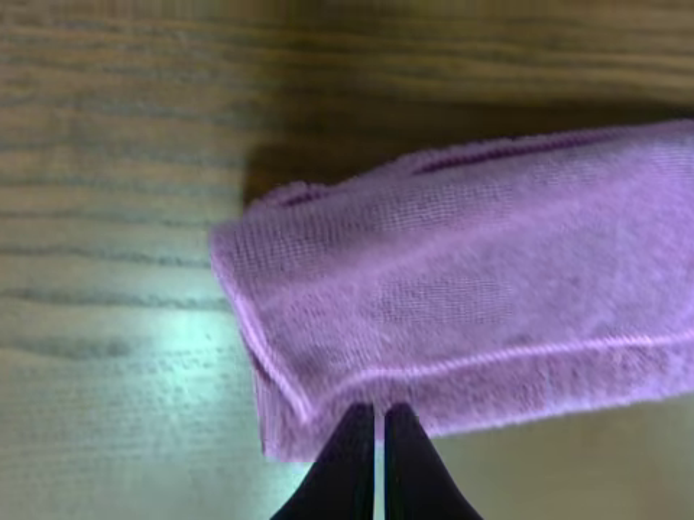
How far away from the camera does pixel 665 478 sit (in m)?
0.207

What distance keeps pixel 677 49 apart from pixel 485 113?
0.225ft

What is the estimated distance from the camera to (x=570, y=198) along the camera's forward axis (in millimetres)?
148

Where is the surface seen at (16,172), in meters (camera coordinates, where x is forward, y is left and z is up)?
(0.141, 0.095, 0.025)

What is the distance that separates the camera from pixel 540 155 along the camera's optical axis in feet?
0.475

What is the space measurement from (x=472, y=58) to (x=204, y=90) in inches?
3.18

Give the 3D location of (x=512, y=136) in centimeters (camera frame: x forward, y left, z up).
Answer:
(15.1, -5.5, 4.1)

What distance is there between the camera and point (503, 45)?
0.142 m

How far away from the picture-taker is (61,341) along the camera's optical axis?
0.158 meters

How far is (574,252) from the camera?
6.20 inches

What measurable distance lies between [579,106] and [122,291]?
16.1 cm

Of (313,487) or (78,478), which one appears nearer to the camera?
(313,487)

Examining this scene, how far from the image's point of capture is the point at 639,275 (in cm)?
16.3

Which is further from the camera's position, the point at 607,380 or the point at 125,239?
the point at 607,380

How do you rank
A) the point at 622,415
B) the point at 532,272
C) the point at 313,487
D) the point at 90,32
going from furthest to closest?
the point at 622,415, the point at 532,272, the point at 90,32, the point at 313,487

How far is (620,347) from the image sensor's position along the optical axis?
0.173 m

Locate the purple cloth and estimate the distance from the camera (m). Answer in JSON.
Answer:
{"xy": [518, 289], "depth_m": 0.159}

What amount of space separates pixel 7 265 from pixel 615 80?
201mm
